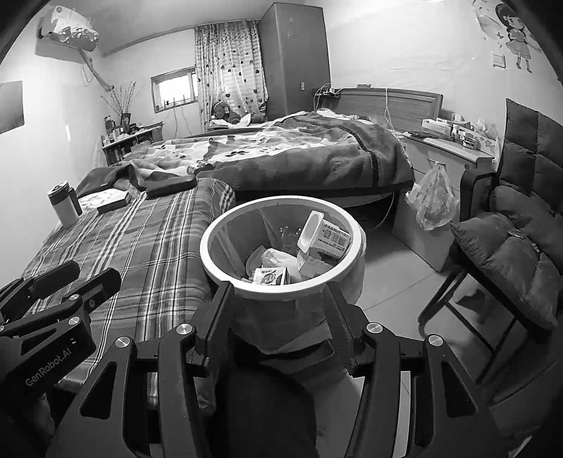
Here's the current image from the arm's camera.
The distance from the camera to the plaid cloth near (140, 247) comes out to 12.5 in.
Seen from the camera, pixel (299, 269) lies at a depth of 12.7 in.
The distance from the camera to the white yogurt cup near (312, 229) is 12.7 in.
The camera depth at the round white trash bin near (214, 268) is 10.3 in.
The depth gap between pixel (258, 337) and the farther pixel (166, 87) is 72.1 in.
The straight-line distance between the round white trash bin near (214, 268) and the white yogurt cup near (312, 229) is 6.0 in.
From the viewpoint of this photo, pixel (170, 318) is 7.9 in away.
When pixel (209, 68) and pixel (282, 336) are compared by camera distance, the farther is pixel (209, 68).
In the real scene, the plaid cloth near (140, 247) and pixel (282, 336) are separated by 10.7 in, point to point.
